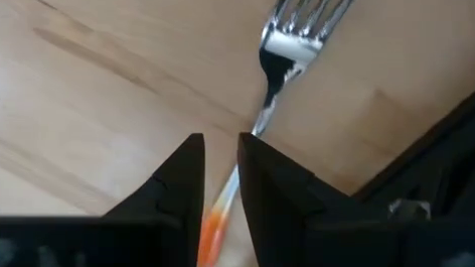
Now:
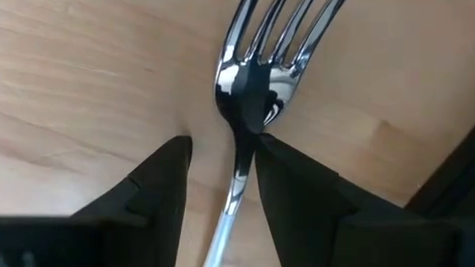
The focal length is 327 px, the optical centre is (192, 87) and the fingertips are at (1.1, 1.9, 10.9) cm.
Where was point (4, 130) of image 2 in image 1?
[115, 54]
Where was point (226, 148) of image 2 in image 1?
[260, 88]
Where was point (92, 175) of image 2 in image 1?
[165, 98]
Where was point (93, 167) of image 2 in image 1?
[167, 92]
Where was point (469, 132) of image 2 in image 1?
[451, 111]
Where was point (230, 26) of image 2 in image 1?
[276, 3]
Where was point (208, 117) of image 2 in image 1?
[252, 63]
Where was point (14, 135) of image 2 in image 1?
[120, 59]
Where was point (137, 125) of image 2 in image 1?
[202, 64]
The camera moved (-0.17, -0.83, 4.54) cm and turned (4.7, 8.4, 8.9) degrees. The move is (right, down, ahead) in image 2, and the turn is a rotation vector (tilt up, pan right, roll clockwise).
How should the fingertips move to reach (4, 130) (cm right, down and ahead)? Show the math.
In image 1: (115, 54)
Lens distortion: small
With the camera's turn undone = (115, 54) rotated by (-4.7, -8.4, -8.9) degrees = (60, 97)
Parallax in x = 60 − 4 = 56 px
Pixels from centre = 60 − 192 = -132 px
Depth = (focal length × move right − pixels from centre × move ahead) / parallax = (327 × (-0.17) − (-132) × 4.54) / 56 = (-55.59 − (-599.28)) / 56 = 543.69 / 56 = 9.7 cm
Right of the camera = (x − centre x) × depth / focal length = (4 − 192) × 9.7 / 327 = -5.6 cm
Down from the camera = (y − centre y) × depth / focal length = (130 − 87) × 9.7 / 327 = 1.3 cm
From the fingertips = (right, down, depth) − fingertips = (-5.6, 1.3, 9.7) − (1.1, 1.9, 10.9) = (-6.7, -0.6, -1.2) cm
Is that point where the fingertips would close? no
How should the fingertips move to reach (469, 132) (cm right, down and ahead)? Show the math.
In image 1: (451, 111)
Lens distortion: small
With the camera's turn undone = (451, 111) rotated by (-4.7, -8.4, -8.9) degrees = (384, 101)
Parallax in x = 384 − 469 = -85 px
Pixels from centre = 384 − 192 = 192 px
Depth = (focal length × move right − pixels from centre × move ahead) / parallax = (327 × (-0.17) − 192 × 4.54) / (-85) = (-55.59 − 871.68) / (-85) = -927.27 / (-85) = 10.9 cm
Right of the camera = (x − centre x) × depth / focal length = (469 − 192) × 10.9 / 327 = 9.2 cm
Down from the camera = (y − centre y) × depth / focal length = (132 − 87) × 10.9 / 327 = 1.5 cm
From the fingertips = (right, down, depth) − fingertips = (9.2, 1.5, 10.9) − (1.1, 1.9, 10.9) = (8.1, -0.4, 0.0) cm
Is that point where the fingertips would close? no
